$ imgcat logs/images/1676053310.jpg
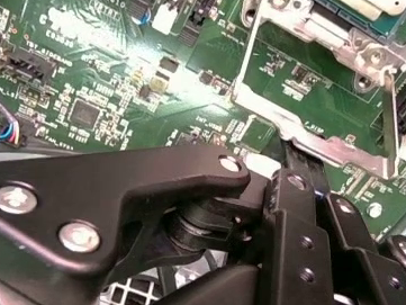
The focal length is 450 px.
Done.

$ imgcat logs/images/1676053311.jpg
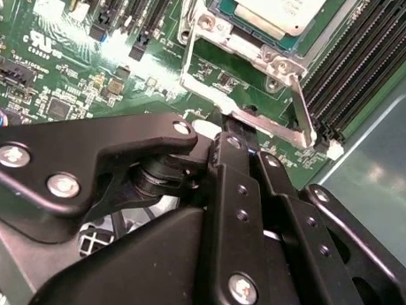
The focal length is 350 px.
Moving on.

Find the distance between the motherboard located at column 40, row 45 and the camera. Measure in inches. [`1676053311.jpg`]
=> The depth at the motherboard located at column 40, row 45 is 7.2 inches.
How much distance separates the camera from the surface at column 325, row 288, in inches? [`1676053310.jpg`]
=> Seen from the camera, the surface at column 325, row 288 lies at a depth of 3.2 inches.
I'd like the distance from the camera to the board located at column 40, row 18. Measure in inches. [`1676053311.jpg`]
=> The distance from the camera to the board located at column 40, row 18 is 6.9 inches.
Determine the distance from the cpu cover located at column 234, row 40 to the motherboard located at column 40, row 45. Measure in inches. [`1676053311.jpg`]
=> Measured in 3D, the distance from the cpu cover located at column 234, row 40 to the motherboard located at column 40, row 45 is 4.0 inches.
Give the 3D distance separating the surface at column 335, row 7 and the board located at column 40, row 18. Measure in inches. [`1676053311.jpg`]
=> Measured in 3D, the distance from the surface at column 335, row 7 to the board located at column 40, row 18 is 5.9 inches.
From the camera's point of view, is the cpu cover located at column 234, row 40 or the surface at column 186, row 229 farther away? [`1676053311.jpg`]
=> Of the surface at column 186, row 229 and the cpu cover located at column 234, row 40, the more remote from the camera is the cpu cover located at column 234, row 40.
